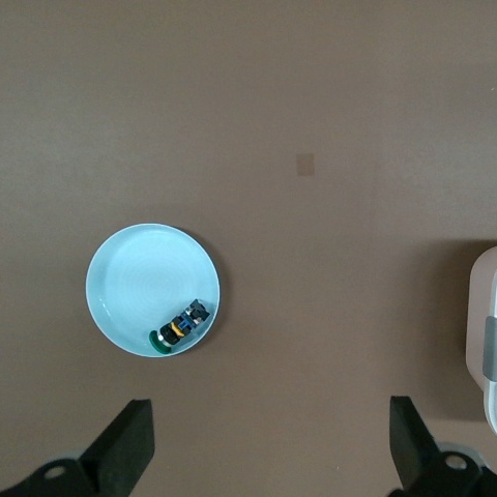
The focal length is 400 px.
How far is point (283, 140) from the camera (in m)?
0.541
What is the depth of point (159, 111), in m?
0.543
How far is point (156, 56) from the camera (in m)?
0.537
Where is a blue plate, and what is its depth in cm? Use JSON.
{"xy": [149, 269], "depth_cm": 56.1}
